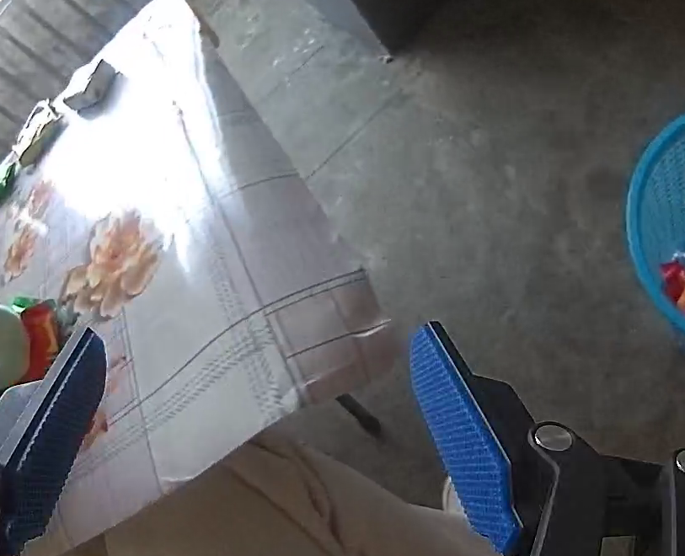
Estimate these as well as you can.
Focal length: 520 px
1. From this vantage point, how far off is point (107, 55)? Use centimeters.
Approximately 55.5 cm
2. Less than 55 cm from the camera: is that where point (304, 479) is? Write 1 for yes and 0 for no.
1
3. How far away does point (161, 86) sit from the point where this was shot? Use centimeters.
Approximately 40.5 cm
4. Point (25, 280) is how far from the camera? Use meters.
Approximately 0.393 m
